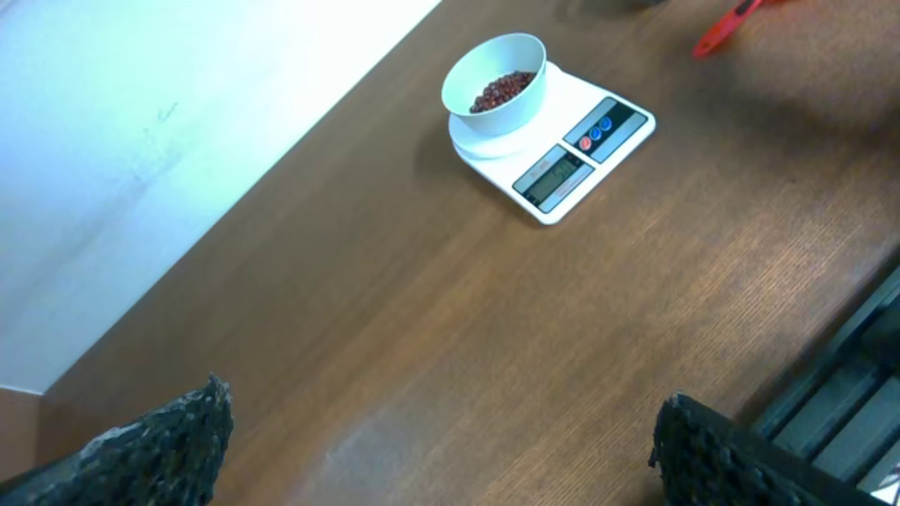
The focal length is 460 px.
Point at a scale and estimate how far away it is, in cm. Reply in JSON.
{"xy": [544, 162], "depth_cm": 47.6}
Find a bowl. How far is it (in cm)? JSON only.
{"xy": [513, 51], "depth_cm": 51.1}
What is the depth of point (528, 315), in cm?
42.2
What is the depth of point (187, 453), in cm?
8.0
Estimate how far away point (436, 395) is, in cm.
42.4
